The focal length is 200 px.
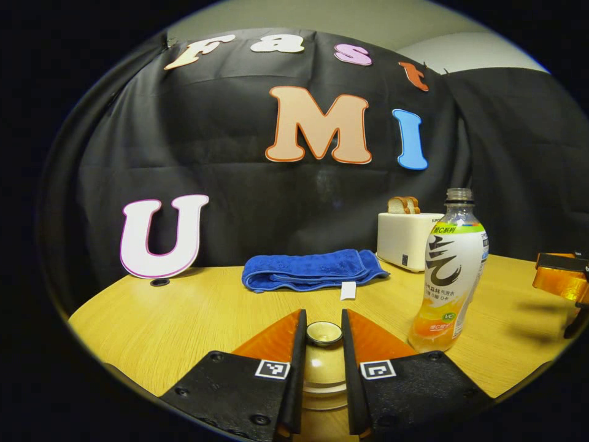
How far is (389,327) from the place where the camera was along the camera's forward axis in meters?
0.21

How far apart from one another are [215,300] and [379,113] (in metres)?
0.82

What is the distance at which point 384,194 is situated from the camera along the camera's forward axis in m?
0.62

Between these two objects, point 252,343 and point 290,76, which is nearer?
point 252,343

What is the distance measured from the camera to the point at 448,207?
143mm

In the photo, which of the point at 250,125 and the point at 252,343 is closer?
the point at 252,343

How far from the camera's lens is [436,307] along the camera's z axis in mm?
130

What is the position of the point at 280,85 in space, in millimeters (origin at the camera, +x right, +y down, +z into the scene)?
(-74, -530, 528)

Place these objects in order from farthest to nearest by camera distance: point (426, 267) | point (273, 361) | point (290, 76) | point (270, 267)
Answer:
point (290, 76) → point (270, 267) → point (426, 267) → point (273, 361)

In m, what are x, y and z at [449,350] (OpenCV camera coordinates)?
(0.166, 0.170, 0.121)

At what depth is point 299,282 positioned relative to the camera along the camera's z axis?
383 millimetres

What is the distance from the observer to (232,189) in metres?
0.55

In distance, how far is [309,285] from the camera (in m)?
0.38

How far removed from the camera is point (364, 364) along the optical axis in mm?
59

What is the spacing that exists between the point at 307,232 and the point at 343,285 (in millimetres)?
263

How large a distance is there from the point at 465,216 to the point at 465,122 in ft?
2.92

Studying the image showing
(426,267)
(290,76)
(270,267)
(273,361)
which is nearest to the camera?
(273,361)

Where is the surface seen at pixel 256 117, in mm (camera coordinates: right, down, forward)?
(-133, -364, 532)

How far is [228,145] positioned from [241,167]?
9.2 cm

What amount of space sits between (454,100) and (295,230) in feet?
3.45

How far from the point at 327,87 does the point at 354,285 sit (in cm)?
72.1

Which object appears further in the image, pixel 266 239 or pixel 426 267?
pixel 266 239

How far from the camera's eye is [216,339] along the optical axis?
0.20 m
